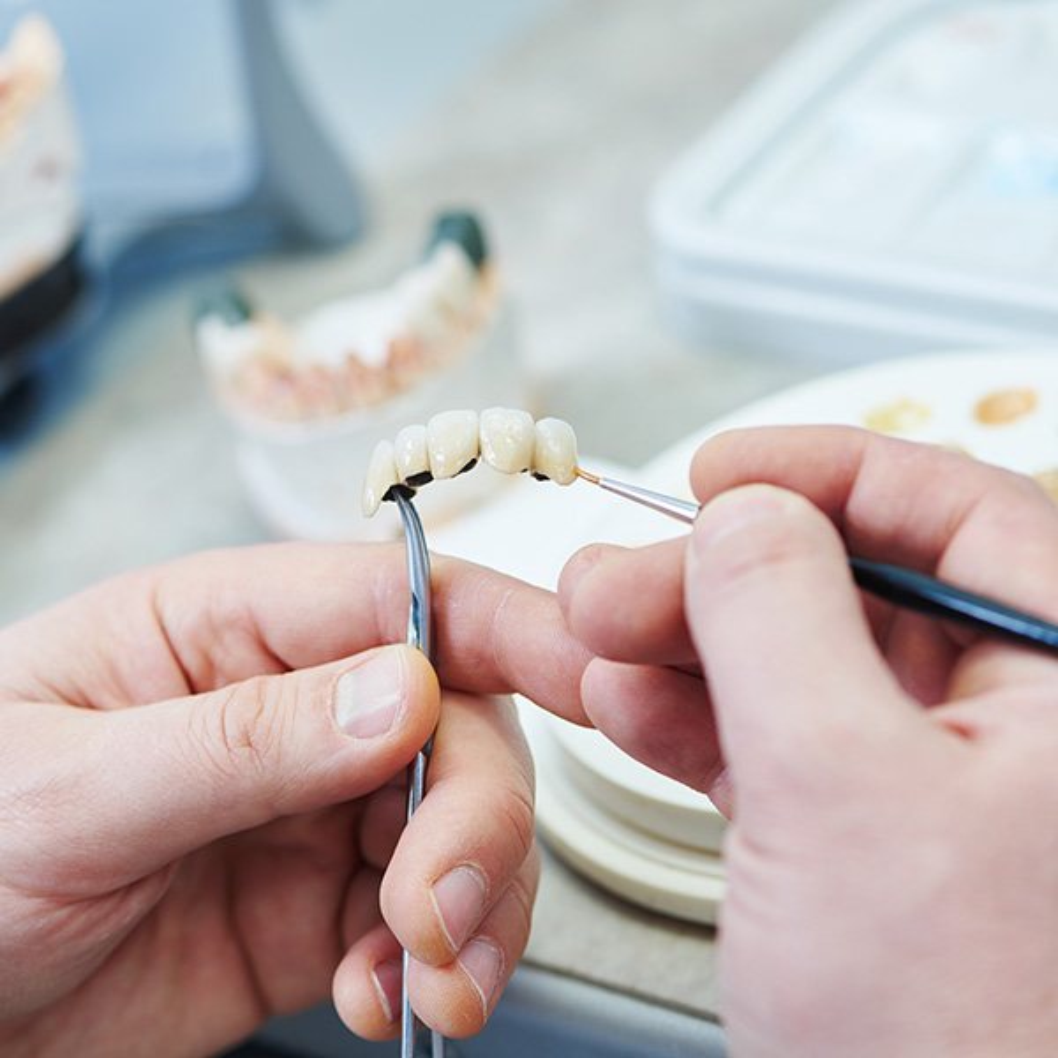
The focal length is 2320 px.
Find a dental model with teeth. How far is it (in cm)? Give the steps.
Pixel: (468, 448)
Edges: (367, 468), (575, 436)
Span in pixels = sqrt((575 - 367)^2 + (468 - 436)^2) = 210 px
Actual span: about 3.4 cm
Depth = focal length * actual span / span in pixels = 2320 * 3.4 / 210 = 37.6 cm
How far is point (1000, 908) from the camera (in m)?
0.29
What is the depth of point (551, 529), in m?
0.51
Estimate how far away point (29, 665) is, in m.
0.42
